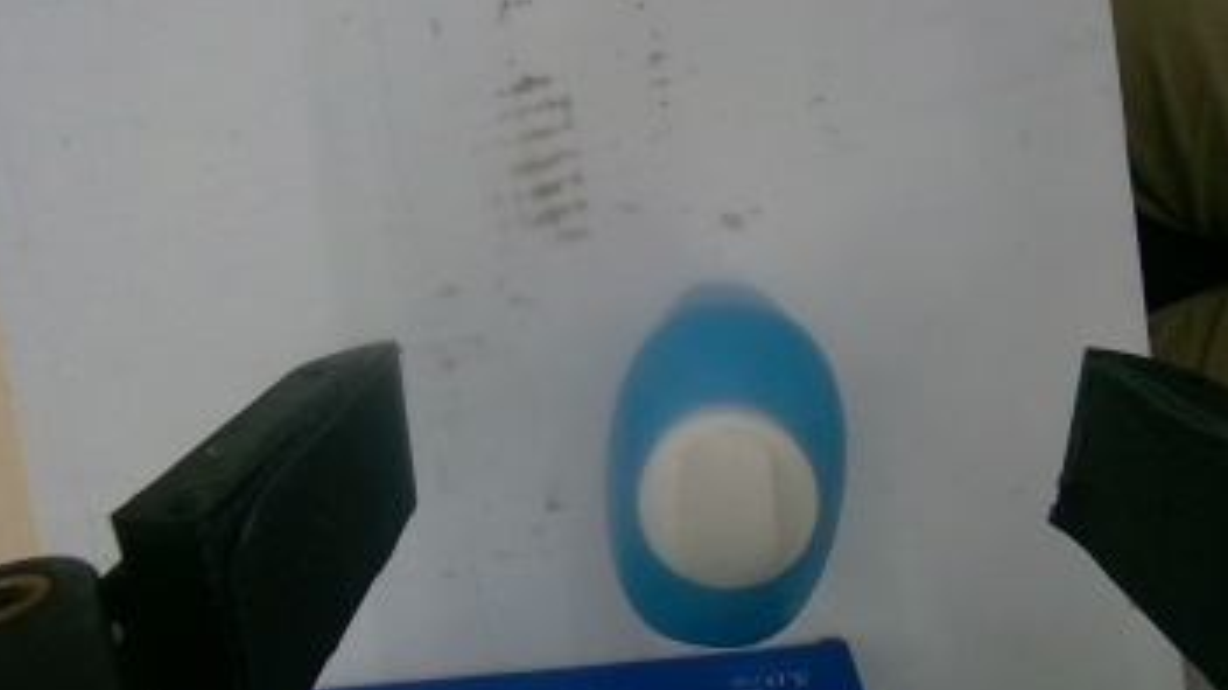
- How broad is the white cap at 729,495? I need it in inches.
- 1.3 in
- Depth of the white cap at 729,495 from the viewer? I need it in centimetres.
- 13.3 cm
